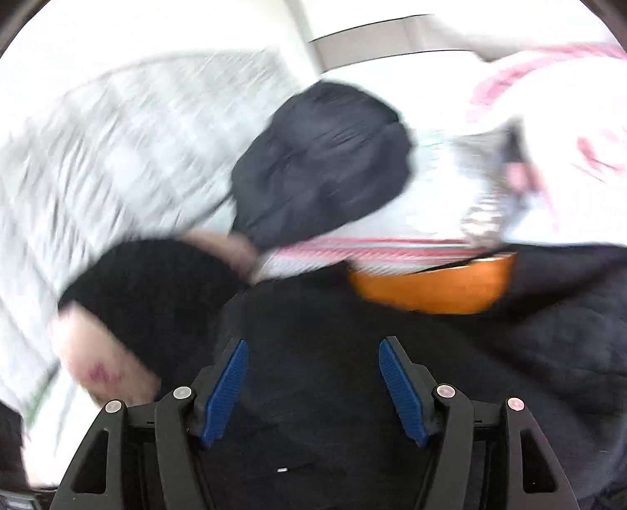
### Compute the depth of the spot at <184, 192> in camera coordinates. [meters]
Close to 0.691 meters.

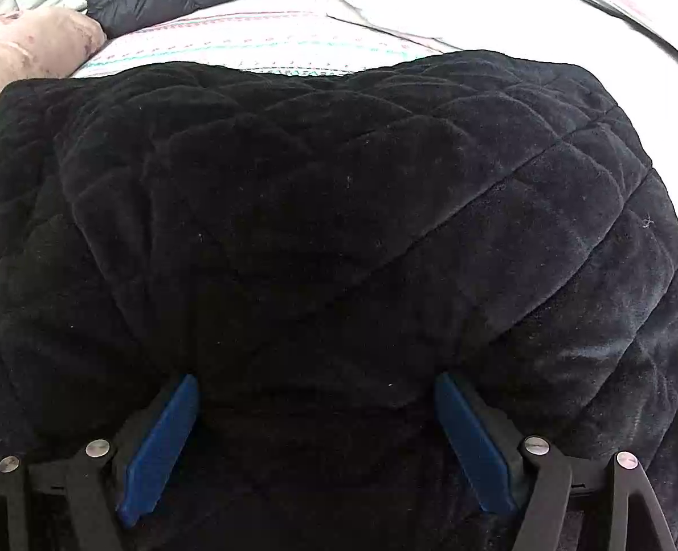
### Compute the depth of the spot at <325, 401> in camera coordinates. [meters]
Close to 0.106 meters.

